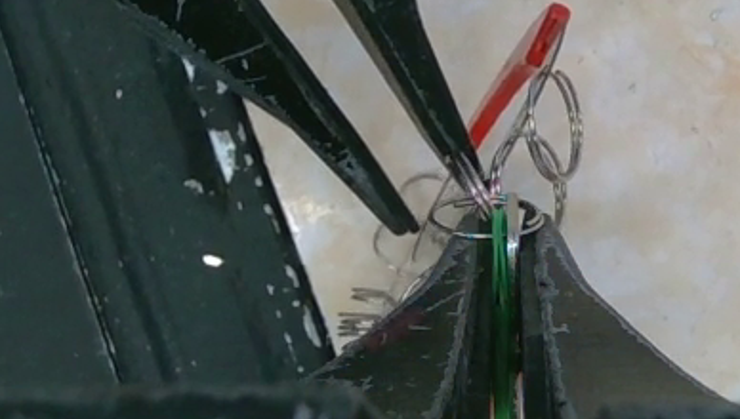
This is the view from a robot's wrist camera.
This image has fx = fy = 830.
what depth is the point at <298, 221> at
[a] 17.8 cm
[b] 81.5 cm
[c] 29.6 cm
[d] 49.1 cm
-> c
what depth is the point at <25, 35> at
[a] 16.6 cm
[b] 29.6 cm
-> b
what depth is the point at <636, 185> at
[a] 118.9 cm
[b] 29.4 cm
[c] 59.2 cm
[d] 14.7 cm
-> b
